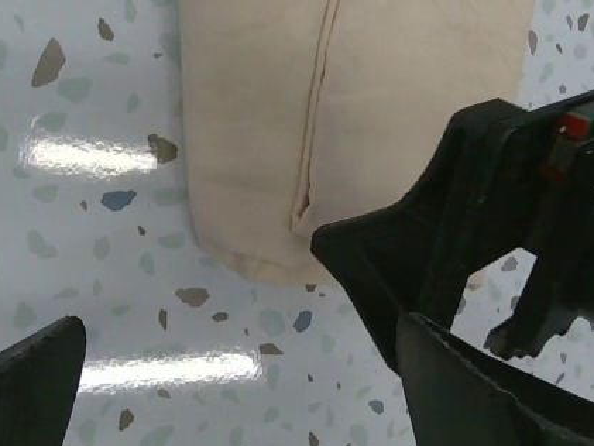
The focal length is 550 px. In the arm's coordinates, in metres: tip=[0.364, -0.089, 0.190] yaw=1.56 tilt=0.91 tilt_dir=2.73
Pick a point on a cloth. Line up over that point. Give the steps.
Cloth: at (352, 14)
Going straight down, the gripper lands at: (108, 264)
Offset right in the image ≈ 0.131 m
Offset up in the image ≈ 0.145 m
Image right, in the arm's axes = (cos(yaw), sin(yaw)) = (cos(1.56), sin(1.56)) = (0.011, 1.000)
Image up, in the arm's axes = (-sin(yaw), cos(yaw)) = (-1.000, 0.011)
Move = offset right × image right + offset up × image up = 0.131 × (0.011, 1.000) + 0.145 × (-1.000, 0.011) = (-0.144, 0.133) m
Target = tip + move = (0.364, -0.089) + (-0.144, 0.133) = (0.220, 0.044) m
Distance to move = √((-0.144)² + 0.133²) = 0.196 m
Lined up before moving (within 0.02 m)? 0.196 ≥ 0.02, so no
